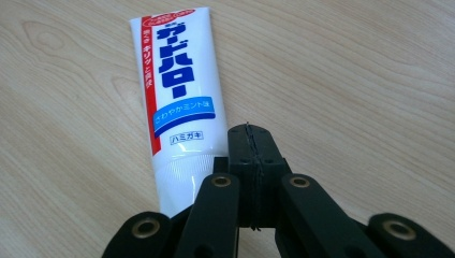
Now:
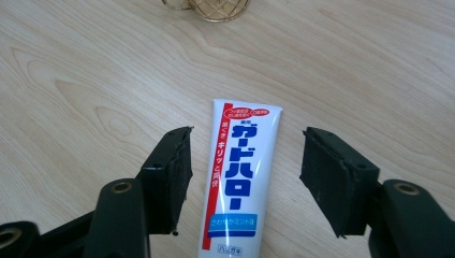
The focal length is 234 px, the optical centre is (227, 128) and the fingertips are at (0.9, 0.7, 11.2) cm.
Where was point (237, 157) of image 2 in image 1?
[168, 53]
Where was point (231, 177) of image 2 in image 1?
[166, 71]
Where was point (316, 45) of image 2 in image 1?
out of view
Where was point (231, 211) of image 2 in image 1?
[175, 99]
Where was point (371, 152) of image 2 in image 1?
[347, 62]
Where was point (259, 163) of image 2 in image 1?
[197, 50]
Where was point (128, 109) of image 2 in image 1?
[62, 22]
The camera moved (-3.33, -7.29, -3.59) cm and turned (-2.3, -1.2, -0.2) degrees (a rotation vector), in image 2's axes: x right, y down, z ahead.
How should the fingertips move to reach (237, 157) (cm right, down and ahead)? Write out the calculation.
In image 1: (168, 53)
Lens distortion: small
With the camera's turn undone = (168, 53) rotated by (2.3, 1.2, 0.2) degrees = (173, 43)
Shift in y = 43 - 157 = -114 px
Pixels from centre = 43 - 128 = -85 px
Depth = (focal length * move down - pixels from centre * move ahead) / shift = (234 * (-7.29) - (-85) * (-3.59)) / (-114) = (-1705.86 - 305.15) / (-114) = -2011.01 / (-114) = 17.6 cm
Right of the camera = (x - centre x) * depth / focal length = (237 - 227) * 17.6 / 234 = 0.8 cm
Down from the camera = (y - centre y) * depth / focal length = (157 - 128) * 17.6 / 234 = 2.2 cm
From the fingertips = (right, down, depth) - fingertips = (0.8, 2.2, 17.6) - (0.9, 0.7, 11.2) = (-0.1, 1.5, 6.4) cm
Between the fingers? no
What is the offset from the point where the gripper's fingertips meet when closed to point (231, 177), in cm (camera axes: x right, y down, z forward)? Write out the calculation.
In image 1: (166, 71)
Lens distortion: small
With the camera's turn undone = (166, 71) rotated by (2.3, 1.2, 0.2) degrees = (171, 61)
Shift in y = 61 - 177 = -116 px
Pixels from centre = 61 - 128 = -67 px
Depth = (focal length * move down - pixels from centre * move ahead) / shift = (234 * (-7.29) - (-67) * (-3.59)) / (-116) = (-1705.86 - 240.53) / (-116) = -1946.39 / (-116) = 16.8 cm
Right of the camera = (x - centre x) * depth / focal length = (231 - 227) * 16.8 / 234 = 0.3 cm
Down from the camera = (y - centre y) * depth / focal length = (177 - 128) * 16.8 / 234 = 3.5 cm
From the fingertips = (right, down, depth) - fingertips = (0.3, 3.5, 16.8) - (0.9, 0.7, 11.2) = (-0.6, 2.8, 5.6) cm
Between the fingers? no
